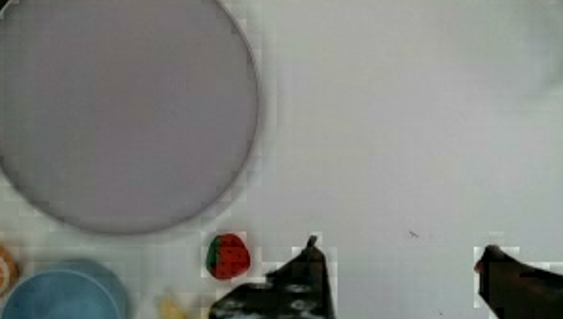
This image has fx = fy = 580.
Q1. Could you work out the distance between the table at (412, 133) and point (163, 6)?
A1. About 255 millimeters.

Q2. Q: distance between point (421, 114) and point (72, 69)?
A2. About 325 millimeters.

Q3. Please tell me the depth of the table at (412, 133) as seen from the camera.
A3. About 538 millimeters.

Q4. depth of point (163, 6)
A4. About 536 millimeters.

Q5. Could you work out the distance between point (292, 173) and point (141, 211)?
A5. About 144 millimeters.

